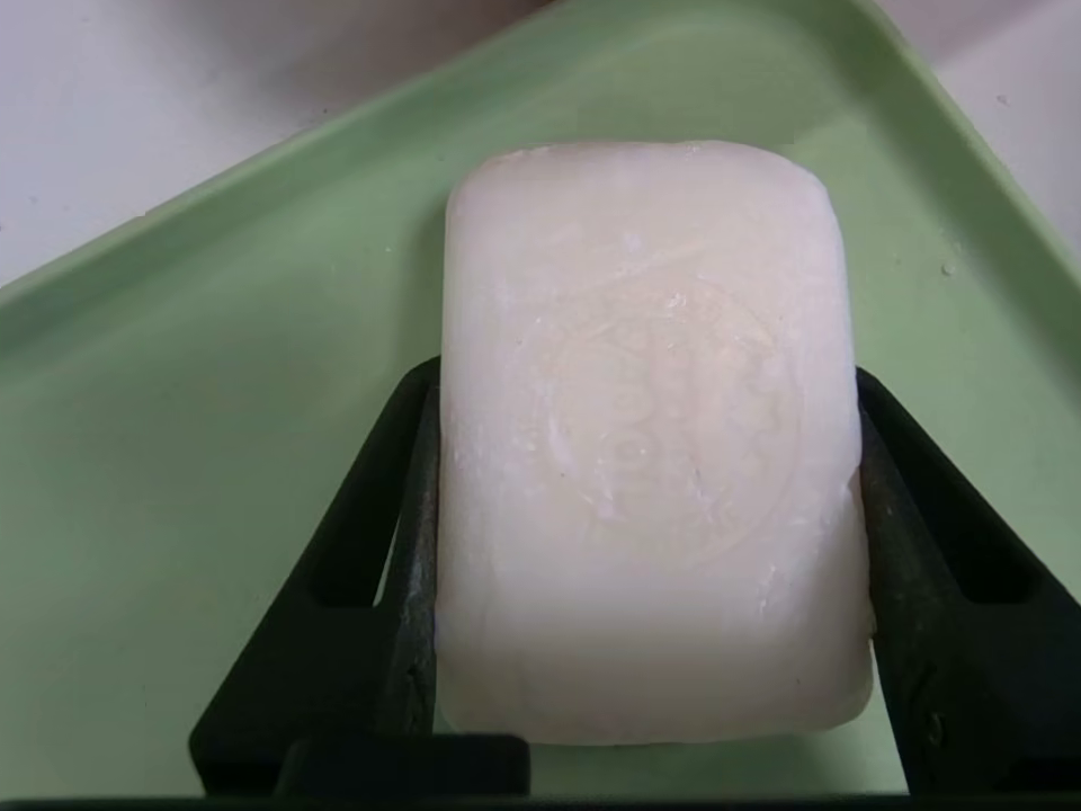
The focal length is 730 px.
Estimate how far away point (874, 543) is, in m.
0.098
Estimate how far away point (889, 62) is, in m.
0.134
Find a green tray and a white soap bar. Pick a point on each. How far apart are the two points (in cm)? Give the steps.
Green tray: pixel (114, 424), depth: about 12.7 cm
White soap bar: pixel (654, 612), depth: about 9.4 cm
Offset across the image: about 9.4 cm
Depth offset = 12.7 - 9.4 = 3.3 cm
Straight-line distance = sqrt(offset across the image^2 + depth offset^2) = sqrt(9.4^2 + 3.3^2) = 10.0 cm
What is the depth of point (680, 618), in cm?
9.4
